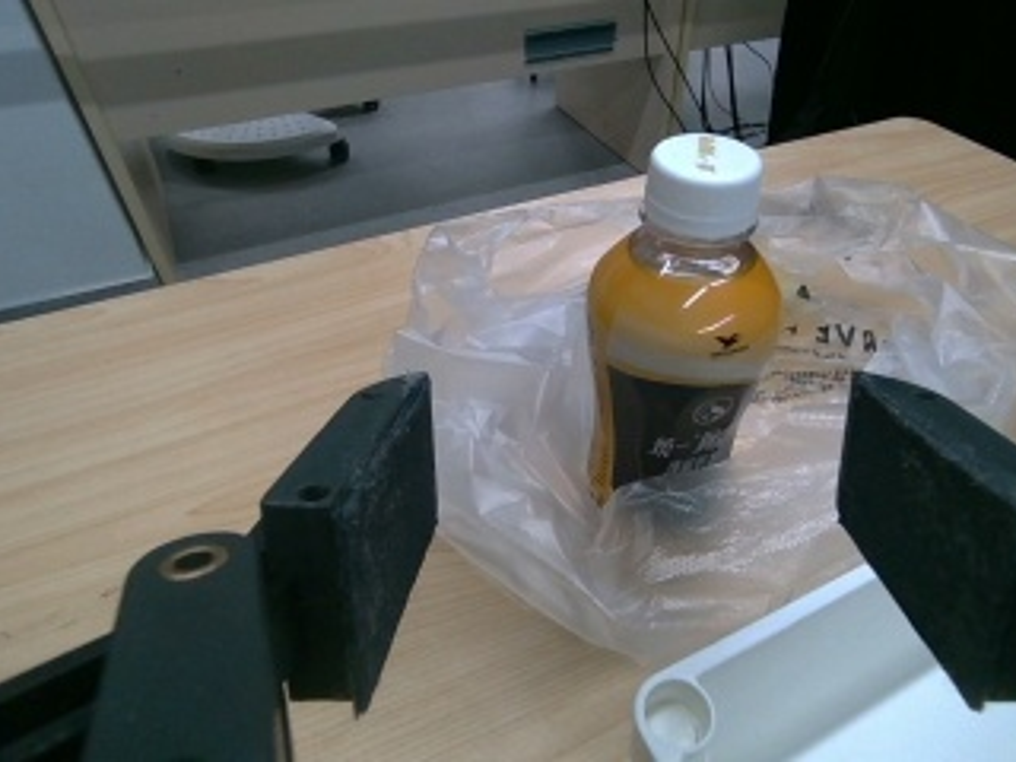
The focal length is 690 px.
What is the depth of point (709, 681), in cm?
17.1
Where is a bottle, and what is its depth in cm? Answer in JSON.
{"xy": [681, 319], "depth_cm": 18.7}
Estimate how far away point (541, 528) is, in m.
0.193
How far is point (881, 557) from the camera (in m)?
0.092
